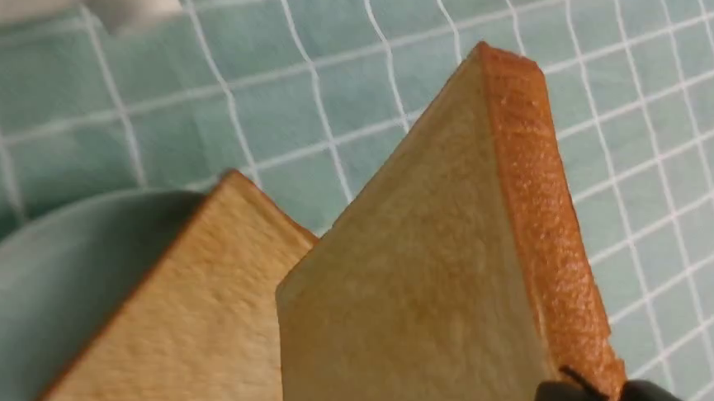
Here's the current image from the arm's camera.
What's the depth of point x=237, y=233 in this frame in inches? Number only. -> 11.5
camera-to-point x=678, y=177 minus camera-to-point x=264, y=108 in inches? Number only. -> 7.1
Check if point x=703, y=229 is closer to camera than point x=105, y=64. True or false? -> false
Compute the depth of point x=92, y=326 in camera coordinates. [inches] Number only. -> 10.6
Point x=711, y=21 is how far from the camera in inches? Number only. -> 21.5
